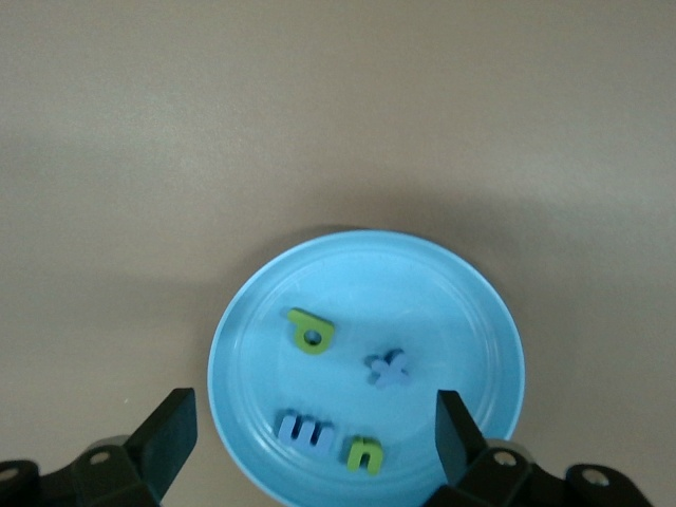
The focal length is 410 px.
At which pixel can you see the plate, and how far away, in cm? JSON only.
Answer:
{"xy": [476, 316], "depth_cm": 26.6}

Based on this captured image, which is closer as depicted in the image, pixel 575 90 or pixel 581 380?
pixel 575 90

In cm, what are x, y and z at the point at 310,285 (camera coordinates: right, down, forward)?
(-2.0, 1.8, 26.7)

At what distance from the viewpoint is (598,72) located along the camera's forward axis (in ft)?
0.822

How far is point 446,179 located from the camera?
261 millimetres

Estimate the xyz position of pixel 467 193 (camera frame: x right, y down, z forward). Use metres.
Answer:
(0.081, -0.041, 0.263)

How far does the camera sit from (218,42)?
0.245m

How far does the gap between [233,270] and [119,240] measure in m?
0.077

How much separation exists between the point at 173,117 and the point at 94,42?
62 millimetres

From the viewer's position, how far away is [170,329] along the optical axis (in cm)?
27.8

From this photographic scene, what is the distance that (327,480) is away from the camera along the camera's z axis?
28.8cm

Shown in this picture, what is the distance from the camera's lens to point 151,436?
11.7 cm

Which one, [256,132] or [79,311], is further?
[79,311]

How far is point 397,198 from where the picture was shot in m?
0.263

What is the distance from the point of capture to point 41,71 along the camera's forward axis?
24.7 cm

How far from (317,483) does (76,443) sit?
0.581 feet

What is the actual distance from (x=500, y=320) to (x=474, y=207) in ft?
0.241

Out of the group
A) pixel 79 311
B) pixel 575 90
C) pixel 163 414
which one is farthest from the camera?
pixel 79 311
